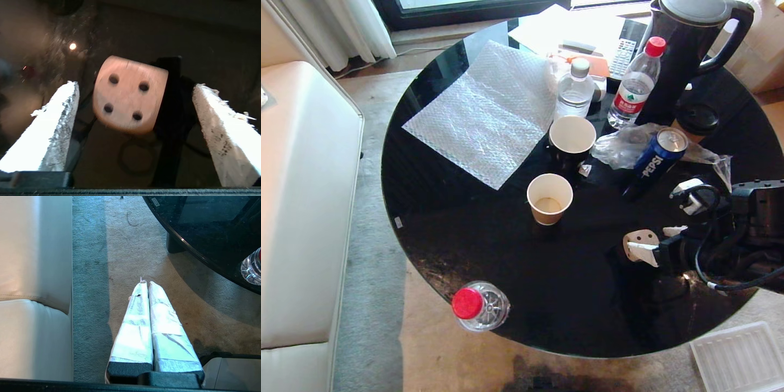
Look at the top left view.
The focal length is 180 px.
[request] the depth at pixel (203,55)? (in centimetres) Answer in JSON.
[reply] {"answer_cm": 16.8}
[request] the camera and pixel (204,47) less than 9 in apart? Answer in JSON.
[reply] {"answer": true}
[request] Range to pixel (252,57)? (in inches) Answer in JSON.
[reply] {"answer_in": 6.4}
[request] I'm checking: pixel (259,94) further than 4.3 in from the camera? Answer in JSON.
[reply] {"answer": true}
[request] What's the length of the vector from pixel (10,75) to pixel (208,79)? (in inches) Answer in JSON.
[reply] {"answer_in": 8.9}
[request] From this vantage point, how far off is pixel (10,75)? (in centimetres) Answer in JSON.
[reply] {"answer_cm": 20.6}
